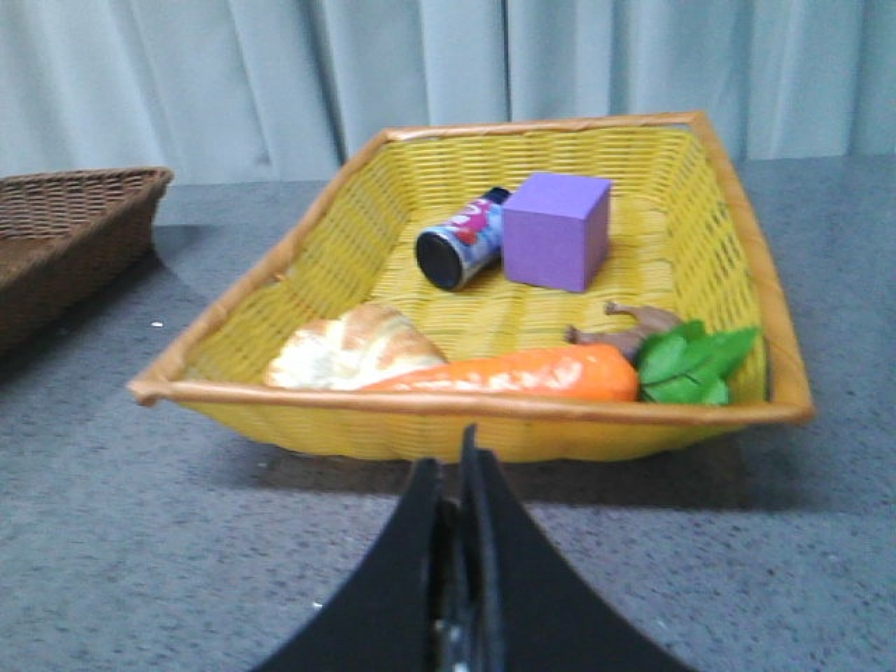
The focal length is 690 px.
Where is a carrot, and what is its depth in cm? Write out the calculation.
Pixel: (592, 371)
Edge pixels: (408, 372), (636, 372)
Span in the image = 636 - 408 = 228 px
Physical span ~ 10.2 cm
Depth = focal length * physical span / span in the image = 690 * 10.2 / 228 = 30.9 cm
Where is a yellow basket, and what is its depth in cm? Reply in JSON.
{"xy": [689, 252], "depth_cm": 45.7}
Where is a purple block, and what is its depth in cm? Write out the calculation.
Pixel: (557, 213)
Edge pixels: (549, 286), (561, 174)
Span in the image = sqrt((561 - 549)**2 + (286 - 174)**2) = 113 px
Physical span ~ 8.0 cm
Depth = focal length * physical span / span in the image = 690 * 8.0 / 113 = 48.8 cm
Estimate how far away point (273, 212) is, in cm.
71.5
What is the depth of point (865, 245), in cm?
50.9
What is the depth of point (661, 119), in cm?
57.5
